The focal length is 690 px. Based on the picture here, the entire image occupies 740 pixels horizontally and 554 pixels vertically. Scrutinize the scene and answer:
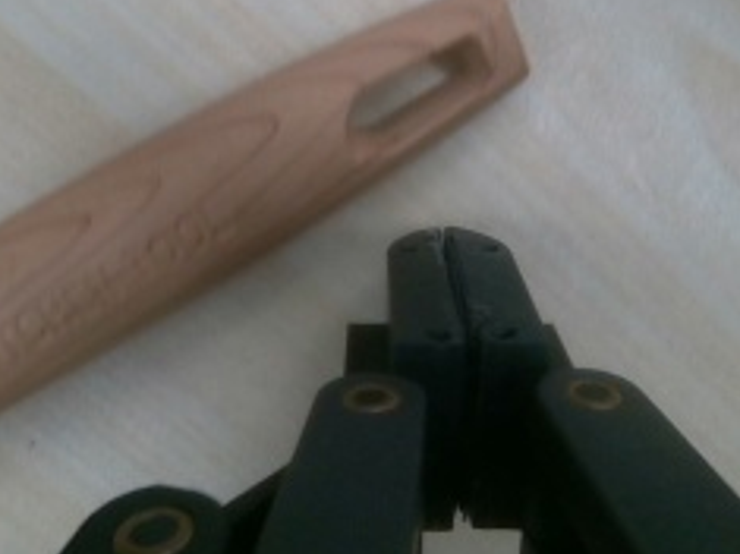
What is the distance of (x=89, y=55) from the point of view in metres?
0.109

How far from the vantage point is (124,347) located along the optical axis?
0.385 ft

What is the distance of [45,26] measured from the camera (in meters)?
0.108

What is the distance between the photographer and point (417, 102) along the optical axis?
0.104m

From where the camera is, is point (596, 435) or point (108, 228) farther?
point (108, 228)

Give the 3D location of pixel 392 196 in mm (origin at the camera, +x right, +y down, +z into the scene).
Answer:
(4, -13, 112)

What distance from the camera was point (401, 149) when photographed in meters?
0.102

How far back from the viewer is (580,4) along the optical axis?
0.105 meters

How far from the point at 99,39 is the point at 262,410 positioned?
2.63 inches

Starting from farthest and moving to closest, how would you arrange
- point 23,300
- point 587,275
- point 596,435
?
point 587,275 > point 23,300 > point 596,435

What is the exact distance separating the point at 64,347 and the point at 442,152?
0.063 meters

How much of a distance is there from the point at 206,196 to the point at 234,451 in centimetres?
4.9

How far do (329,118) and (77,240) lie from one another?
3.8 centimetres

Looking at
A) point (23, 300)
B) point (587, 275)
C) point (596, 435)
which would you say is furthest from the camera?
point (587, 275)

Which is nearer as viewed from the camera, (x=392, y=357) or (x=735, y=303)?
(x=392, y=357)

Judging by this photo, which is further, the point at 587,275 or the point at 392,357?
the point at 587,275

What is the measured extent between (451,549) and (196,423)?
4.8cm

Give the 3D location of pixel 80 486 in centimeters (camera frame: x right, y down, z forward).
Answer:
(-5.1, 3.6, 12.2)

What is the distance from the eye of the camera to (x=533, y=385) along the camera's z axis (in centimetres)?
7.4

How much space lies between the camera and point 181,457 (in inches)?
4.75

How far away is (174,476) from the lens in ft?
0.398

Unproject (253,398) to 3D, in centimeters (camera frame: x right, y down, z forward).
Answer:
(-2.0, 2.1, 11.8)

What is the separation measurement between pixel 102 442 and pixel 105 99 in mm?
58
